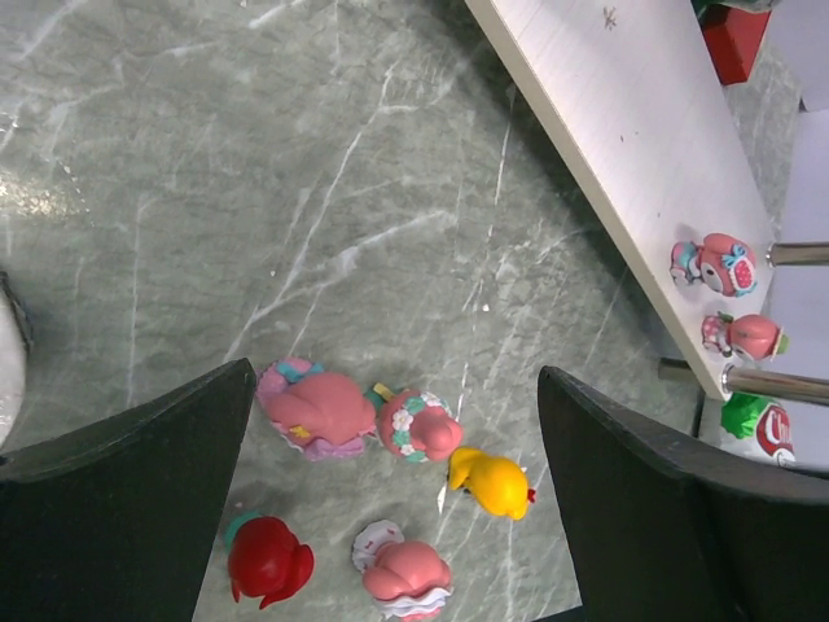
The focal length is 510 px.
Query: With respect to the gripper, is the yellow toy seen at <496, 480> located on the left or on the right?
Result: Right, I think.
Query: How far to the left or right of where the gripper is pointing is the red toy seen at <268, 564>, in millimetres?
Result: Around 61 millimetres left.
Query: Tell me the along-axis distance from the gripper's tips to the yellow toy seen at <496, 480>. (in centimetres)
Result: That'd be 4.7 centimetres.
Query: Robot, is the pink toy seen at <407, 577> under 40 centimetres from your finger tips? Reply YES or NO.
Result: YES
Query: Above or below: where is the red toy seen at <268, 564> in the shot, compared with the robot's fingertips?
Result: The red toy seen at <268, 564> appears below the robot's fingertips in the shot.
